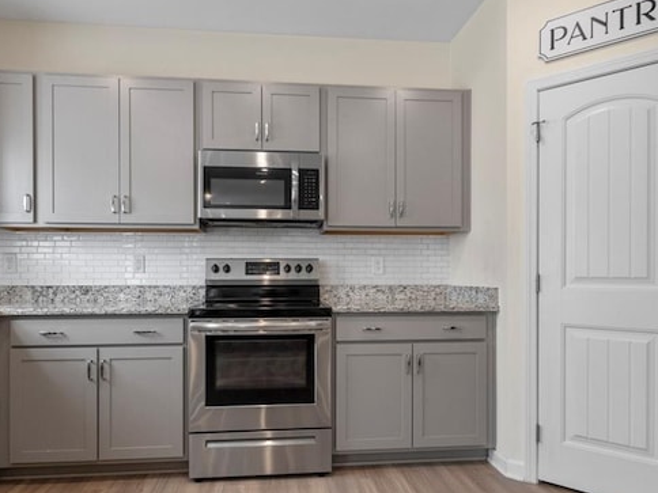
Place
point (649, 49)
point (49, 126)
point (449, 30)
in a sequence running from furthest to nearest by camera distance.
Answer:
point (449, 30) > point (49, 126) > point (649, 49)

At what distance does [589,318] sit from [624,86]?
1.18 meters

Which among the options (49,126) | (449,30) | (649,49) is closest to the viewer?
(649,49)

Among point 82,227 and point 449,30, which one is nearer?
point 82,227

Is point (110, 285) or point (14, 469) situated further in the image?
point (110, 285)

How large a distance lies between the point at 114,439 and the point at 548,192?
279 centimetres

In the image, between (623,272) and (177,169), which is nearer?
(623,272)

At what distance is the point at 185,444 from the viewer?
2.52m

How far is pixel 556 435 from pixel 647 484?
16.5 inches

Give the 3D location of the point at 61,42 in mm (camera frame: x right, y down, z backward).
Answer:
(-1851, -1410, -3025)

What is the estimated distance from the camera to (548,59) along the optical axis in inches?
99.2

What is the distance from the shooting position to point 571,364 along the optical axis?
2.43 m

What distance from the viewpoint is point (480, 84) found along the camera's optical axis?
2980mm

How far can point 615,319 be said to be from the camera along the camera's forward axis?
2.31 meters

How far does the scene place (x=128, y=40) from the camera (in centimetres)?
310

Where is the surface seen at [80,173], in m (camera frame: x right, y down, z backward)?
(-1.55, -0.46, -2.73)

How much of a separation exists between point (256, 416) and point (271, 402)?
0.11 meters

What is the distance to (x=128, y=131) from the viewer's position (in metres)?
2.77

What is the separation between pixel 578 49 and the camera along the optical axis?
7.97 feet

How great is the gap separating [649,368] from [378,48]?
2648mm

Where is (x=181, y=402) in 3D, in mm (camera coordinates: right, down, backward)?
(-853, 901, -2521)

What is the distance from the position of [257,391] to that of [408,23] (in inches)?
105

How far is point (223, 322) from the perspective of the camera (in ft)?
8.29
